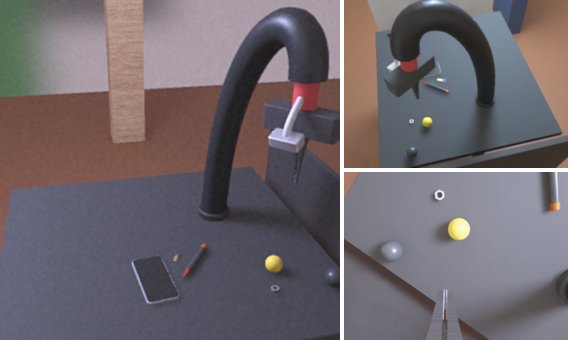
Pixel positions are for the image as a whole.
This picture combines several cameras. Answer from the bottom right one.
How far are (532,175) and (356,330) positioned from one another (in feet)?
1.32

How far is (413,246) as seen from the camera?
1.167ft

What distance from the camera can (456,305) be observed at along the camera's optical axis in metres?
0.40

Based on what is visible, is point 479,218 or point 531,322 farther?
point 531,322

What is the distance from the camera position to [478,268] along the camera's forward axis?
0.37 metres

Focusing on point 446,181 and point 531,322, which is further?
point 531,322

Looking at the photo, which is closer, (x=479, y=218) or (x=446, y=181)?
(x=446, y=181)

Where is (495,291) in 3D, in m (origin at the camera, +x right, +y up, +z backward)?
(0.085, -0.077, -0.388)

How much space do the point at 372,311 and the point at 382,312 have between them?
0.02m

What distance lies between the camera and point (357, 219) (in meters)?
0.34

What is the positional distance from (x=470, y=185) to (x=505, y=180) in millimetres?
62

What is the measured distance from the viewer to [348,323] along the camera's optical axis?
28.1cm

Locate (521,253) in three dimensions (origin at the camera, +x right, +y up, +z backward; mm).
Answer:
(131, 4, -364)

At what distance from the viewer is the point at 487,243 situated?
35.6 cm

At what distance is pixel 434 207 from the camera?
13.12 inches

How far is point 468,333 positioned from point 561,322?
9.35 inches

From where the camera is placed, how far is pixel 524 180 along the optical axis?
1.059 ft
